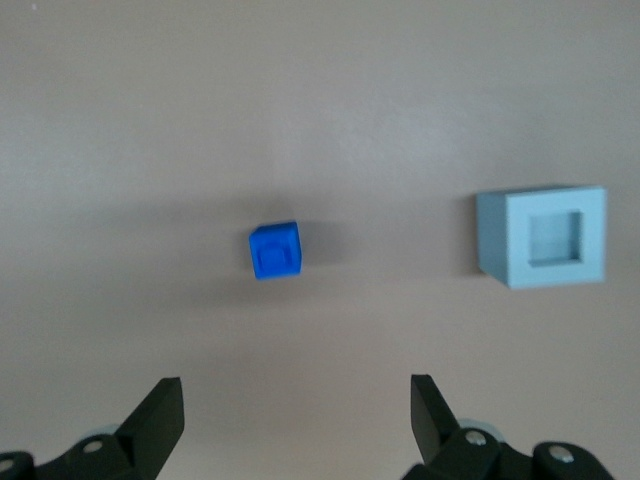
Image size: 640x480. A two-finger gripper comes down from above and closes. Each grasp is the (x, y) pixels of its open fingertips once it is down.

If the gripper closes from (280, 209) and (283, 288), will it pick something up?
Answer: Yes

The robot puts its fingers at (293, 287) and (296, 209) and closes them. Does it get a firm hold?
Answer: Yes

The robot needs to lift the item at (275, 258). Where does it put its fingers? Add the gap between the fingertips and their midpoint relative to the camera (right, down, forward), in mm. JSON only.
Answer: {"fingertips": [[246, 253], [310, 244]], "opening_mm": 68, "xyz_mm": [-49, 9, 408]}

